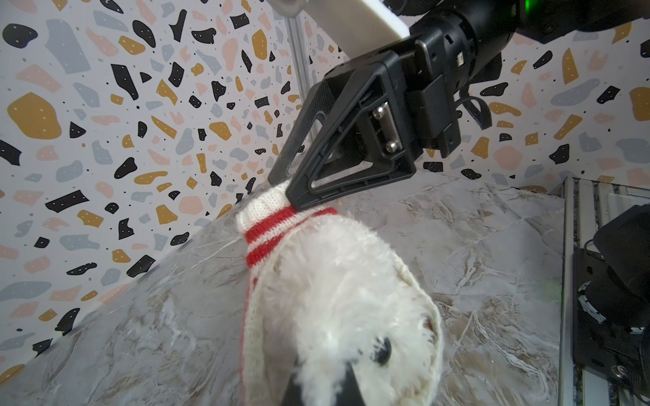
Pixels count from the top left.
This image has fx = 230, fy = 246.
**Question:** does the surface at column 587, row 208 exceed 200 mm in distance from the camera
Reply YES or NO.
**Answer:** YES

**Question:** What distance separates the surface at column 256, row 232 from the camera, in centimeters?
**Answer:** 13.3 cm

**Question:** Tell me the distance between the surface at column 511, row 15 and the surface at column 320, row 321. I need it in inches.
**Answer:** 8.9 in

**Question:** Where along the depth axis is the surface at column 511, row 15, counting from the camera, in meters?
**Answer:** 0.160 m

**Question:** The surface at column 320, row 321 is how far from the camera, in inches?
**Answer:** 2.9 in

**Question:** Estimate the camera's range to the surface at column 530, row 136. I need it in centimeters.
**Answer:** 53.0 cm

